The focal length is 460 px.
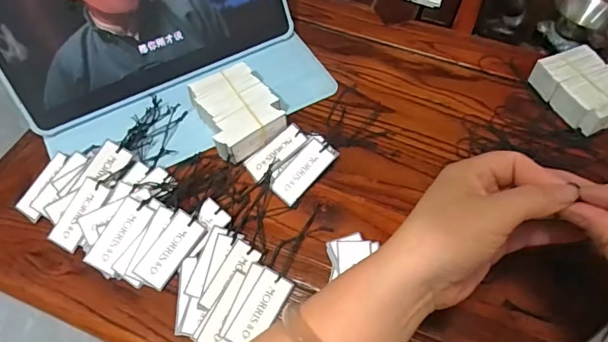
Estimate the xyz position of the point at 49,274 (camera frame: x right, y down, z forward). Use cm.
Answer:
(-19.4, 7.9, 35.1)

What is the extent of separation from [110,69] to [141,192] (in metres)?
0.13

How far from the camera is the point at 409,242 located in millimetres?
262

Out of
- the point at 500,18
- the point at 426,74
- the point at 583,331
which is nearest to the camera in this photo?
the point at 583,331

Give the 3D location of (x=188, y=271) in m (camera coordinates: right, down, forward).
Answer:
(-0.086, 0.075, 0.344)

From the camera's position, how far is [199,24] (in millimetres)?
441

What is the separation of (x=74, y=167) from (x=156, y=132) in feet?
0.24

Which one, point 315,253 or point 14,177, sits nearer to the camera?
point 315,253

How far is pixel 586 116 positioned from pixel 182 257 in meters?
0.37

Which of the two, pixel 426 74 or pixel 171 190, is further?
pixel 426 74

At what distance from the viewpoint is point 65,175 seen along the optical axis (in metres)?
0.38

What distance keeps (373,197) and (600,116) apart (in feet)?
0.70

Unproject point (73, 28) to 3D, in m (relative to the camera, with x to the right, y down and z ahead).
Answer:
(-0.201, -0.124, 0.403)

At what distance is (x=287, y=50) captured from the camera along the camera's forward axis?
1.566 feet

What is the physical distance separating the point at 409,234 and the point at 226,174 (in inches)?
7.21

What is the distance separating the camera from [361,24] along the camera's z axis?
508 mm

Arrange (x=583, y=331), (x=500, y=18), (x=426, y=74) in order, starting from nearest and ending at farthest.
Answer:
(x=583, y=331), (x=426, y=74), (x=500, y=18)

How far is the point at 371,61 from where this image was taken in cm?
47.4

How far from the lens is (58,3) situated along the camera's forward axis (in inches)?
15.42

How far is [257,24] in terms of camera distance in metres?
0.47

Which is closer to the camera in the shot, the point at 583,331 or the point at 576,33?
the point at 583,331

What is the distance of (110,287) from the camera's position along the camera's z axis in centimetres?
34.6

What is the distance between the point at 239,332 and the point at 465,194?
0.18 meters
